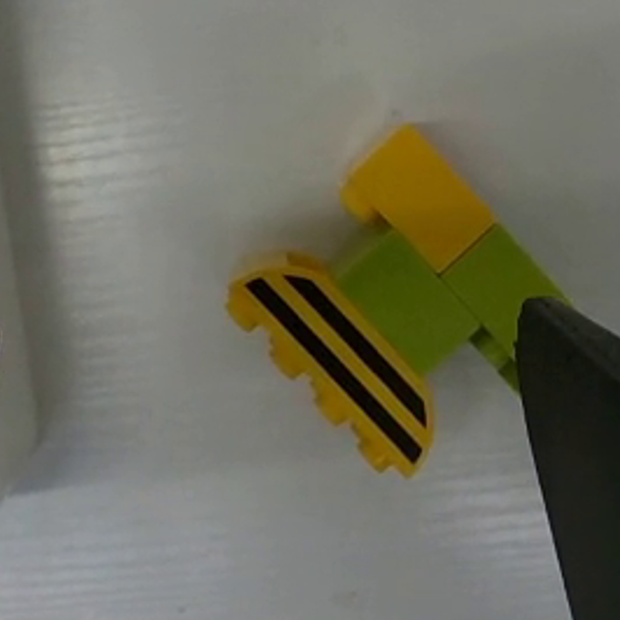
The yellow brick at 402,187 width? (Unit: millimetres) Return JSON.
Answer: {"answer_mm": 19}
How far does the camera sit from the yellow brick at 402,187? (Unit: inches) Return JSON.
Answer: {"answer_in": 8.4}
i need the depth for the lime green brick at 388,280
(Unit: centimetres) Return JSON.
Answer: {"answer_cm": 21.4}
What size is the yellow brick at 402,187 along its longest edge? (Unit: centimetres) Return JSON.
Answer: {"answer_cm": 3.0}
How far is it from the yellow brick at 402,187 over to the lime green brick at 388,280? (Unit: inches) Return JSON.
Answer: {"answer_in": 0.9}
